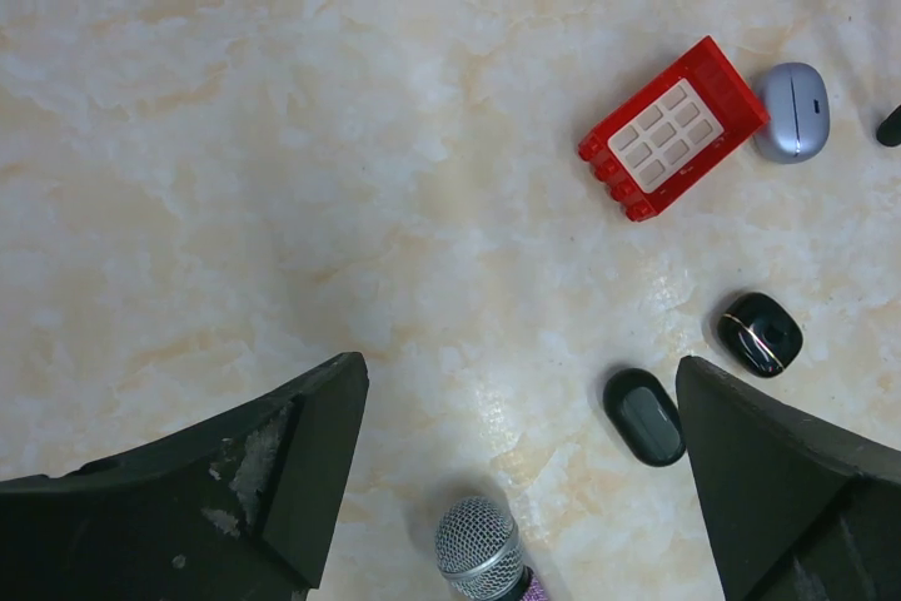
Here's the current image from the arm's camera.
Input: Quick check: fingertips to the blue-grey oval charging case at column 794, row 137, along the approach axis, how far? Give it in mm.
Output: Around 216 mm to go.
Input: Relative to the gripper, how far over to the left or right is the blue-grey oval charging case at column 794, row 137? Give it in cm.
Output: About 17.5 cm to the right, I think.
